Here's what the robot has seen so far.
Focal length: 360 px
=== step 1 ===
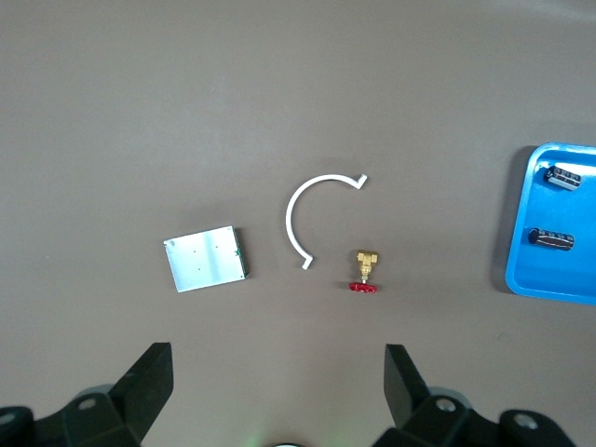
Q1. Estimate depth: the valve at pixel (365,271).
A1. approx. 64.2 cm

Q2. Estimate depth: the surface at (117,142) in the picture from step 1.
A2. approx. 67.1 cm

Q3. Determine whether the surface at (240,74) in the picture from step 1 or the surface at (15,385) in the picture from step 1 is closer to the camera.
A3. the surface at (240,74) in the picture from step 1

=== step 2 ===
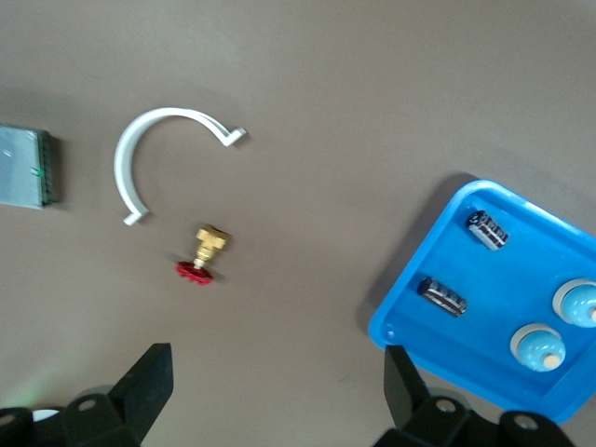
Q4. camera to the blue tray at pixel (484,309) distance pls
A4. approx. 50.7 cm

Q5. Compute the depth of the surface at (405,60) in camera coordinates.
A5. approx. 42.5 cm

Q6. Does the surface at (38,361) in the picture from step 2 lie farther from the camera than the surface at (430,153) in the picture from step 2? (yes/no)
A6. yes

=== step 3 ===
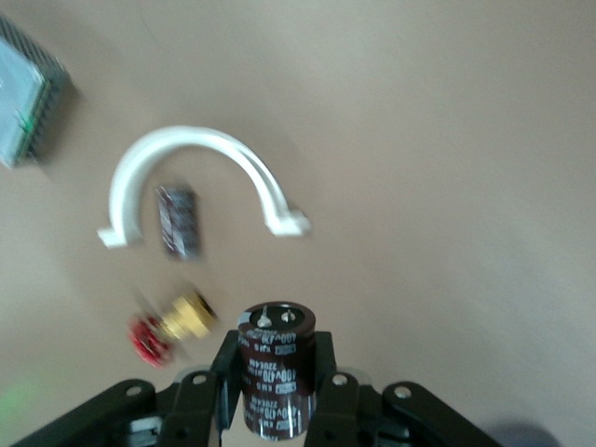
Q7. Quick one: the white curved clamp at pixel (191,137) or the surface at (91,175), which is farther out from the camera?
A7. the surface at (91,175)

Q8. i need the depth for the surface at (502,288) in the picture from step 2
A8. approx. 49.7 cm

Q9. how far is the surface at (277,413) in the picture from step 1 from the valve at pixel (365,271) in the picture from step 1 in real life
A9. approx. 34.6 cm

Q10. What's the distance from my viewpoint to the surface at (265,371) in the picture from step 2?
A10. approx. 56.0 cm

